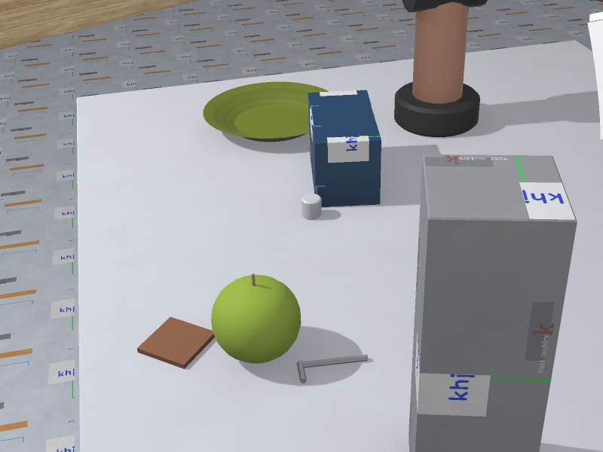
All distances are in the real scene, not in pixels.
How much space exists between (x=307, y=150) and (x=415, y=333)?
1.574 ft

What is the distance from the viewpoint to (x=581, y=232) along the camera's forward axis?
0.80 meters

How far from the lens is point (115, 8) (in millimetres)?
4130

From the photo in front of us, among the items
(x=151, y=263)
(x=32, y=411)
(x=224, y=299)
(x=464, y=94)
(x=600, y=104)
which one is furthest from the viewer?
(x=32, y=411)

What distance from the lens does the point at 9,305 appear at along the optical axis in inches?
85.64

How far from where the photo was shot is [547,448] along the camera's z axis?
22.46 inches

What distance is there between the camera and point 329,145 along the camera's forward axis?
817 mm

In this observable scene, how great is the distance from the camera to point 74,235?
245.8 centimetres

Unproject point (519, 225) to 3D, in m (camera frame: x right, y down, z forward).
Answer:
(0.106, 0.000, 0.410)

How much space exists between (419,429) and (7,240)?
2165 millimetres

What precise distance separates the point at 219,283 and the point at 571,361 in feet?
0.99

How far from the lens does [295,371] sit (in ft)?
2.11

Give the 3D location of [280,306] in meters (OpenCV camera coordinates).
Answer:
(-0.016, 0.060, 0.624)

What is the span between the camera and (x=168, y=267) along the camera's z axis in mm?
770

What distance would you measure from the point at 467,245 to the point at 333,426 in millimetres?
228

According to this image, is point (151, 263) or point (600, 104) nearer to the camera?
point (600, 104)

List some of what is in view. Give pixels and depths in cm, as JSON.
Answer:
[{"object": "hex key", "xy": [326, 362], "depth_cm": 64.7}]

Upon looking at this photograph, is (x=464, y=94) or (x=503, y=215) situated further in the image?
(x=464, y=94)
